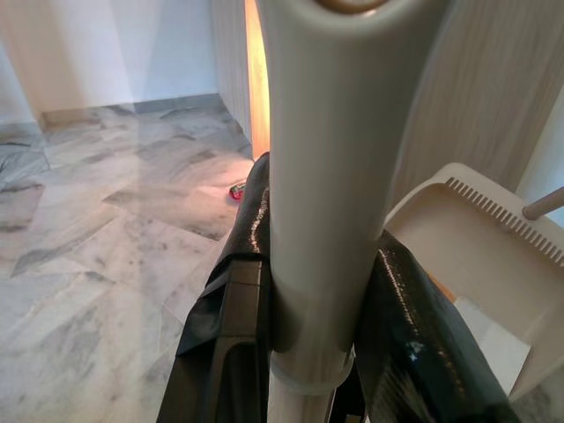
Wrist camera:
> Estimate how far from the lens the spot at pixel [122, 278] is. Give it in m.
The camera is 1.13m from the spot at pixel [122, 278].
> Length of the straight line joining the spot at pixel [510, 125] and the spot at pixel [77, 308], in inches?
I get 48in.
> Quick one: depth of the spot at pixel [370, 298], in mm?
I'd say 69mm.
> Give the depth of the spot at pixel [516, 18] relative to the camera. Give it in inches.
It's 26in away.
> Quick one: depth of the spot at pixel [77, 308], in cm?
Looks like 103cm.
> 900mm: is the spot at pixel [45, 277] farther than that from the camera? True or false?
True.
